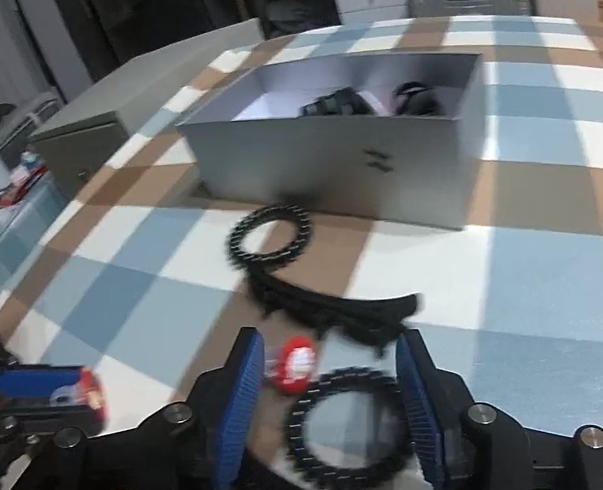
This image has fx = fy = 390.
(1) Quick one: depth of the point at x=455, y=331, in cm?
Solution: Looks like 15.0 centimetres.
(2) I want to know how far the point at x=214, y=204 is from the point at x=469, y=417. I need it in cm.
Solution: About 24.0 centimetres, straight-line.
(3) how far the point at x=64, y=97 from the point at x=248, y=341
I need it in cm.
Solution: My estimate is 352.6 centimetres.
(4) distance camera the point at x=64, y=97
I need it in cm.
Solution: Roughly 268.7 centimetres.
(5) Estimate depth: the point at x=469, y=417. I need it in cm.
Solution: I'd estimate 7.1 centimetres.
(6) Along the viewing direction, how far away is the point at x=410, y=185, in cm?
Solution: 18.4 centimetres or so.
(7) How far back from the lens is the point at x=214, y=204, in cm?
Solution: Its depth is about 27.9 centimetres.
